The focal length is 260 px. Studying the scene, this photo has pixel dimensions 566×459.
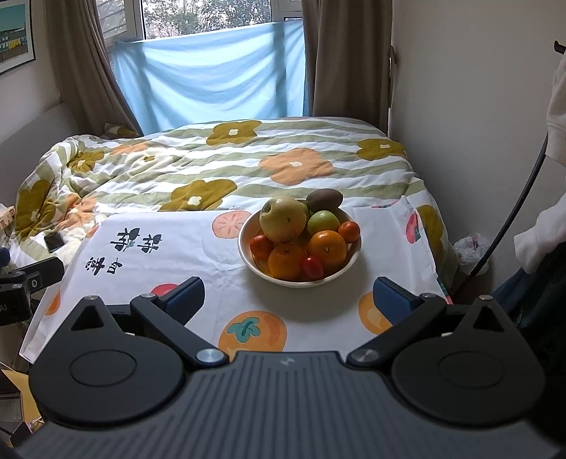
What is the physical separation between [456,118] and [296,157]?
694mm

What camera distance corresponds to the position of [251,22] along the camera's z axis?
1.295 m

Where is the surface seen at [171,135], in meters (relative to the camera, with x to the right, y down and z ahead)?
(-0.645, -0.465, 1.335)

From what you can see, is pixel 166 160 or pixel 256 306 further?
pixel 166 160

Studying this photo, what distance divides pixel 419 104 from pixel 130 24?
6.051 feet

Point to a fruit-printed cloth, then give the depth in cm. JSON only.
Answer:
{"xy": [184, 261], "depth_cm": 44.2}

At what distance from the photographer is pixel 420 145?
3.826 ft

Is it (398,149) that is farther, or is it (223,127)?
(223,127)

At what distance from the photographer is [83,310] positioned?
6.7 cm

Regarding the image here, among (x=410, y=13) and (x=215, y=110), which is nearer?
(x=410, y=13)

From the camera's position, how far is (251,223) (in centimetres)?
47.0

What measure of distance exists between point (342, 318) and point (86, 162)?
1460mm

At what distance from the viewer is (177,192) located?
3.133ft

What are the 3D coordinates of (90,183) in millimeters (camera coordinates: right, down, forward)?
(-947, -169, 1009)

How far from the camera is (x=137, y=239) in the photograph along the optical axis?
0.487 metres

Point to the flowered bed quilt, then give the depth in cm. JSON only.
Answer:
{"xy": [226, 159], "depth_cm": 110.5}

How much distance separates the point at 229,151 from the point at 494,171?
3.563 ft

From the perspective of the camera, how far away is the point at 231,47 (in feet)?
4.518

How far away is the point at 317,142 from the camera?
3.883 ft
